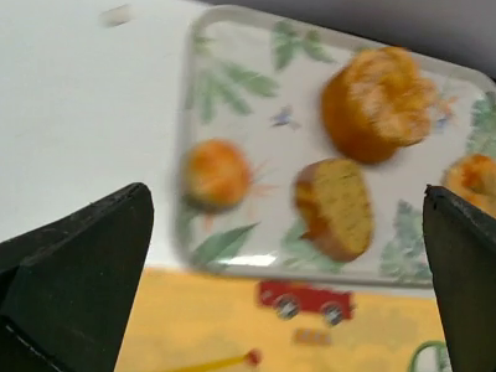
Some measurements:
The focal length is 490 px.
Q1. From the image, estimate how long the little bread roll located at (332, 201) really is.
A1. I'd guess 10.5cm.

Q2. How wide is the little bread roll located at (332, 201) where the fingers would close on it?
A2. Best guess: 7.2cm.

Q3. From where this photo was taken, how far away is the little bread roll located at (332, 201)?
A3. Somewhere near 49.9cm.

